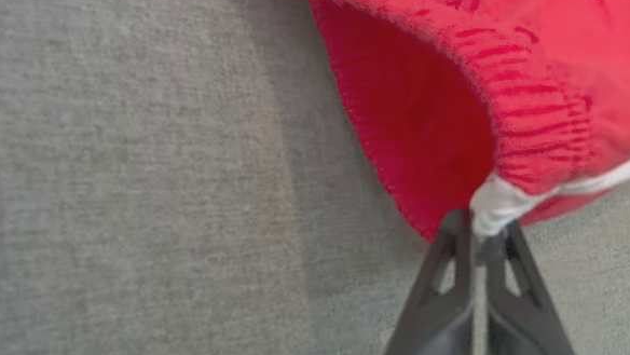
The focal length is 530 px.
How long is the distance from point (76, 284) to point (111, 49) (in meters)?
0.05

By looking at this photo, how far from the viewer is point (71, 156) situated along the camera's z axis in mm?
118

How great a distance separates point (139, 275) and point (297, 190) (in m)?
0.04

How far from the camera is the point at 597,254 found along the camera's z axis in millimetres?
179

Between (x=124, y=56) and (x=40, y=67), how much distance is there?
0.63 inches

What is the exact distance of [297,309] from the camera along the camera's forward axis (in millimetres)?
124

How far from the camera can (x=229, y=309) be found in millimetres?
117

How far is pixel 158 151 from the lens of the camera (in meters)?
0.12

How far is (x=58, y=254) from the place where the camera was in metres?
0.11

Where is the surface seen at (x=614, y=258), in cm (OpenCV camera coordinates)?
(11.5, 3.2, 18.4)

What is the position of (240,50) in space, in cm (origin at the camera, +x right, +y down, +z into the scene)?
(-1.8, -3.2, 14.5)

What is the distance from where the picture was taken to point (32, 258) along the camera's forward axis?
0.358ft

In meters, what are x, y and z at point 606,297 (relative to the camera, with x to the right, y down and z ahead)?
(0.106, 0.044, 0.174)

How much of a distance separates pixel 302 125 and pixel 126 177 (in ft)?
0.15

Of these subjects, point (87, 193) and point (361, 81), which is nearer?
point (87, 193)

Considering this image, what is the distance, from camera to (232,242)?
0.406 ft

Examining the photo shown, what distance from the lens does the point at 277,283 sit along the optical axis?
0.408ft

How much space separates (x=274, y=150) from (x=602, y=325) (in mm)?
128

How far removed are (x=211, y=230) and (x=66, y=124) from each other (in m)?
0.03
